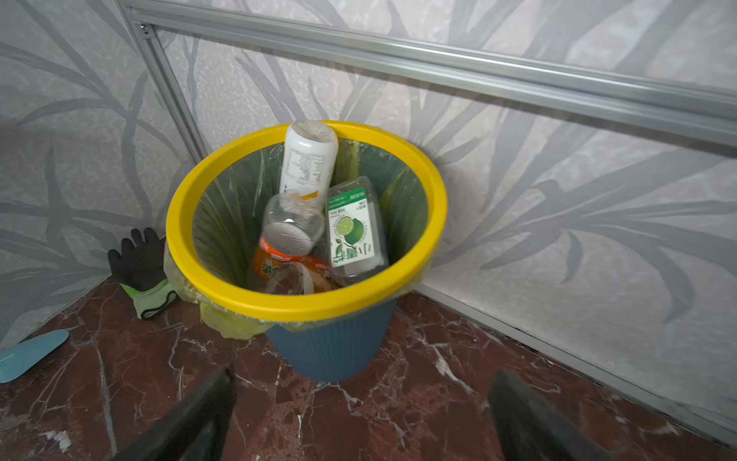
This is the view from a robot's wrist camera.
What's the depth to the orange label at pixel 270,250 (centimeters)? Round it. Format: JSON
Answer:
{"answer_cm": 27}
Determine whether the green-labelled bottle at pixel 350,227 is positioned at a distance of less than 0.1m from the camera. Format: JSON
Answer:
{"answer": false}
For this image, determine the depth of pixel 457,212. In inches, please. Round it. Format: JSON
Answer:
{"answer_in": 17}
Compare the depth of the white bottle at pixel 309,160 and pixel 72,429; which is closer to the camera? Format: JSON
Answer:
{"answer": "white bottle at pixel 309,160"}
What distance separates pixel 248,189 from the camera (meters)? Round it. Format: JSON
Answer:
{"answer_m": 0.35}
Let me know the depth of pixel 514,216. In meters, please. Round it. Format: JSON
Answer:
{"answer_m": 0.38}
